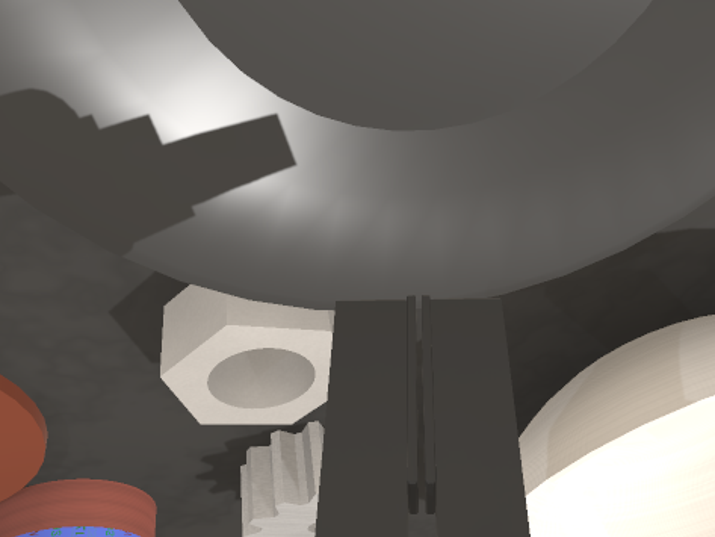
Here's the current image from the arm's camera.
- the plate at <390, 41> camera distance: 12cm
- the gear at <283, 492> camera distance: 21cm
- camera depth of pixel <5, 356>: 17cm
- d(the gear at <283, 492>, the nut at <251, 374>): 5cm
